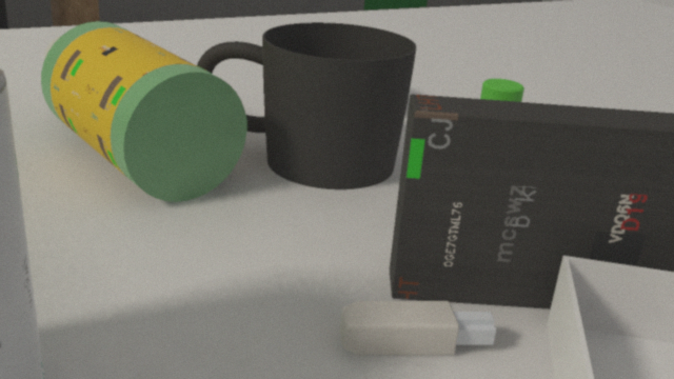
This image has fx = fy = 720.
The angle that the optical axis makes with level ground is 25 degrees.
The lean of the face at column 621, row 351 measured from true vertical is 90 degrees.
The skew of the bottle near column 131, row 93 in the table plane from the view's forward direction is 41 degrees.
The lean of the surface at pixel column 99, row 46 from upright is 65 degrees.
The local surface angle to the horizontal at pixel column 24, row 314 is 90 degrees.
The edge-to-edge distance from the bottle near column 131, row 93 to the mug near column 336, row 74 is 0.2 inches.
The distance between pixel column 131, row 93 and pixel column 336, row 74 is 3.9 inches.
